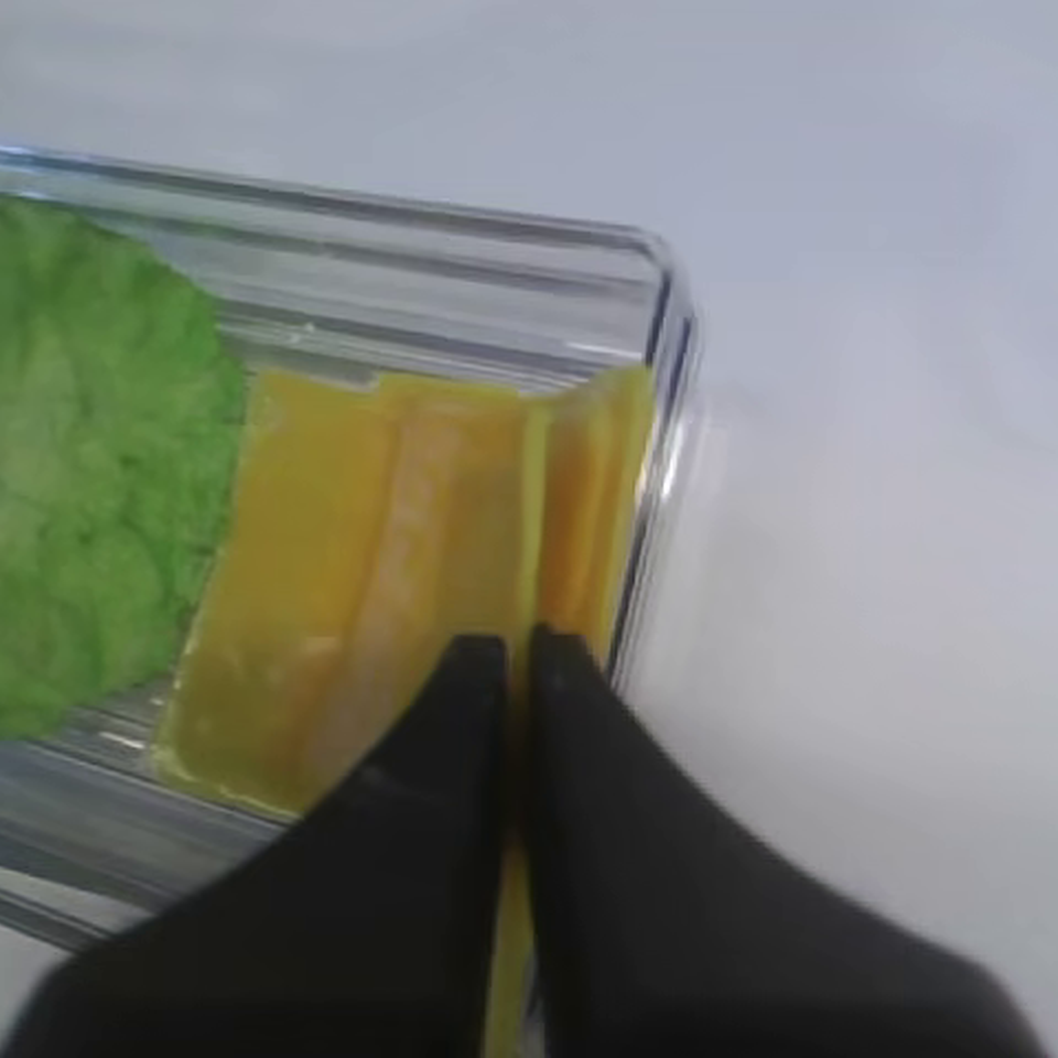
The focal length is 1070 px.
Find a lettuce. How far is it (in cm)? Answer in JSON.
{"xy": [27, 395], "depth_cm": 23.6}
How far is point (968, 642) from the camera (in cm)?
21.2
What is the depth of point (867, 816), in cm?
21.2
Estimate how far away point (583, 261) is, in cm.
24.3
